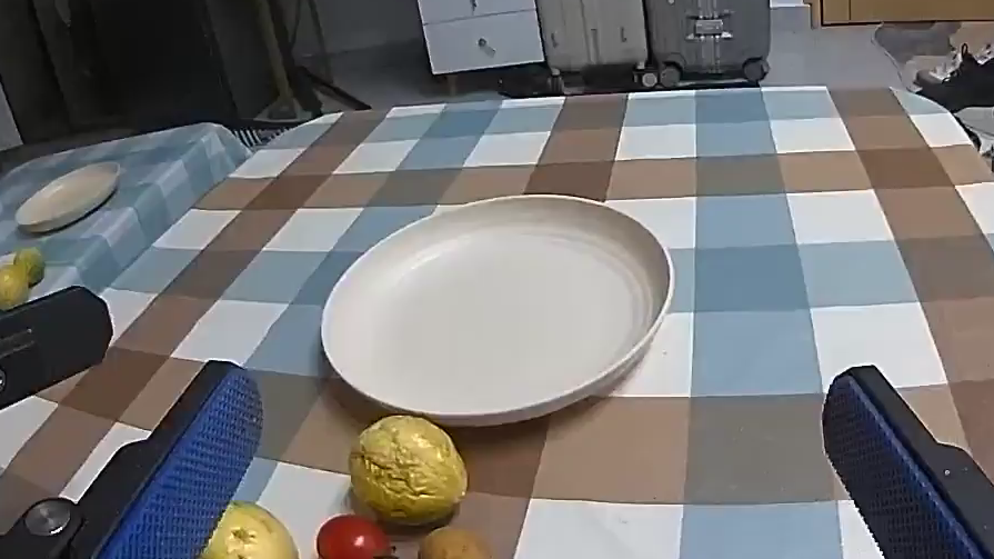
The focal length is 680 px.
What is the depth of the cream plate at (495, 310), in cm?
37.4
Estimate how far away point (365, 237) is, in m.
0.500
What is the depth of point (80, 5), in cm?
207.4
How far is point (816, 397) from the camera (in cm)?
29.5
